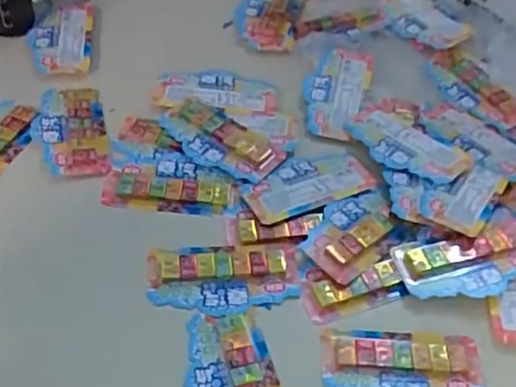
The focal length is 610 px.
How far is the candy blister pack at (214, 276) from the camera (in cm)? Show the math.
Endpoints: (147, 291), (300, 286)
Physical span ≈ 14.9 cm
Span in the image = √((300 - 147)² + (291 - 286)²) = 153 px
Depth = focal length × physical span / span in the image = 610 × 14.9 / 153 = 59.4 cm
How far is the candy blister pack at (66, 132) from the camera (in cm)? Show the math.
Endpoints: (71, 88), (71, 178)
Physical span ≈ 10.1 cm
Span in the image = 178 - 88 = 90 px
Depth = focal length × physical span / span in the image = 610 × 10.1 / 90 = 68.5 cm
